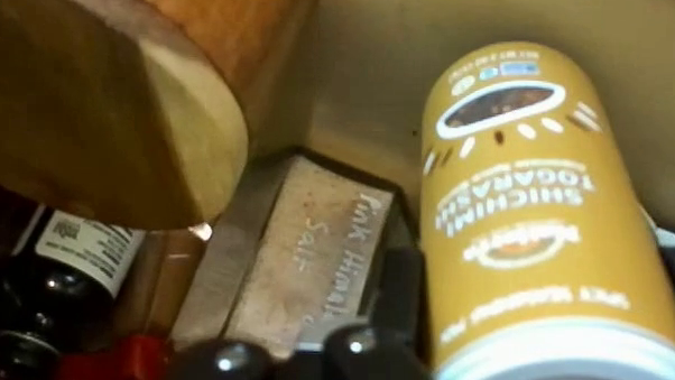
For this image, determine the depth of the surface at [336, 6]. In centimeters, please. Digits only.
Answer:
22.5
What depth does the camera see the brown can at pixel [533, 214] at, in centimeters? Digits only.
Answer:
15.0
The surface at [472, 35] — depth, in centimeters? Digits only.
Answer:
21.9
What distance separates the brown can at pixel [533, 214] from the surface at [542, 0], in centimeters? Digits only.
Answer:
7.4
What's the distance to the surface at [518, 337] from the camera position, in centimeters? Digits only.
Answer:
12.8
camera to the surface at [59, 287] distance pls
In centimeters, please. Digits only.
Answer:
29.1
